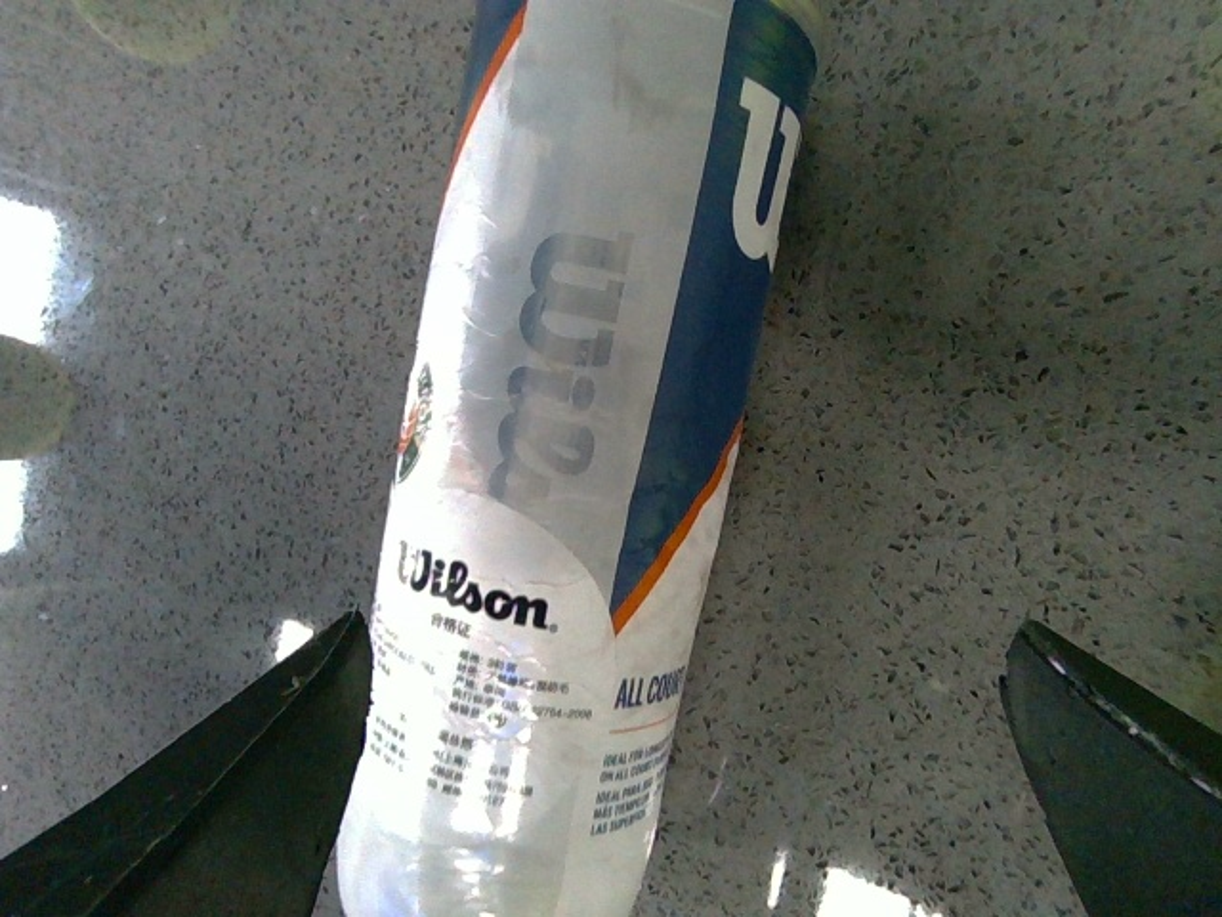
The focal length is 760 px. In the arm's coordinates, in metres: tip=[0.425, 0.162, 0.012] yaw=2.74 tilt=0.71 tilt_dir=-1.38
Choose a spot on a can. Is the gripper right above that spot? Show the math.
Can: pixel (604, 253)
Going straight down, the gripper lands at: (805, 578)
Error right in the image ≈ -0.022 m
Error up in the image ≈ 0.062 m
Image right, in the arm's axes = (cos(yaw), sin(yaw)) = (cos(2.74), sin(2.74)) = (-0.920, 0.391)
Image up, in the arm's axes = (-sin(yaw), cos(yaw)) = (-0.391, -0.920)
Move = error right × image right + error up × image up = -0.022 × (-0.920, 0.391) + 0.062 × (-0.391, -0.920) = (-0.004, -0.066) m
Target = tip + move = (0.425, 0.162) + (-0.004, -0.066) = (0.421, 0.096) m
Length of the move = √((-0.004)² + (-0.066)²) = 0.066 m
Lined up (within 0.02 m)? 0.066 ≥ 0.02, so no
